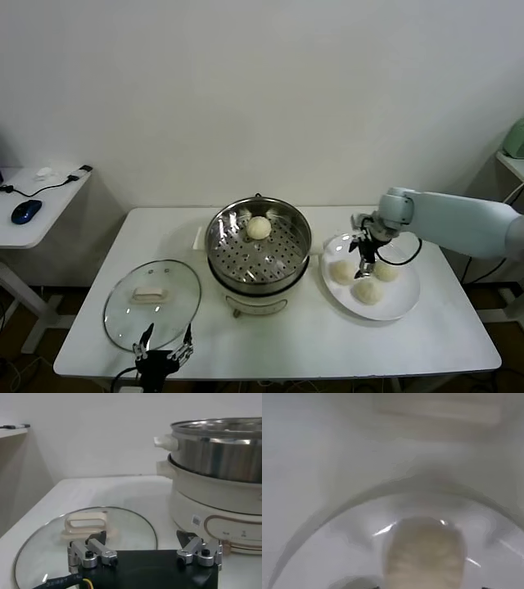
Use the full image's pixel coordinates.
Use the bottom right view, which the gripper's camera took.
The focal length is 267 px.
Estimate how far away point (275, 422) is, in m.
0.28
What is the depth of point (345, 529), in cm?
24.8
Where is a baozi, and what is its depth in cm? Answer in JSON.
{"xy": [424, 562], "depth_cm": 26.9}
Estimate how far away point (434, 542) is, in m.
0.27
